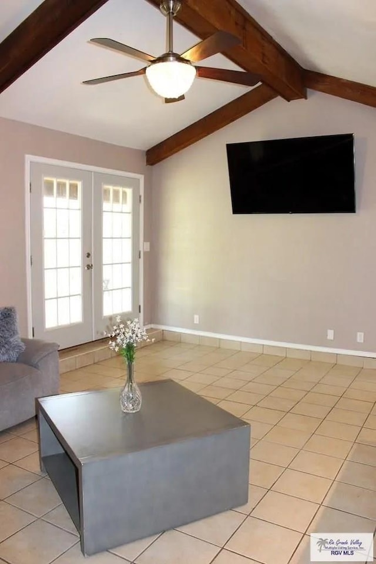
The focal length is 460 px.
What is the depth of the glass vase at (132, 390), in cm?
251.0
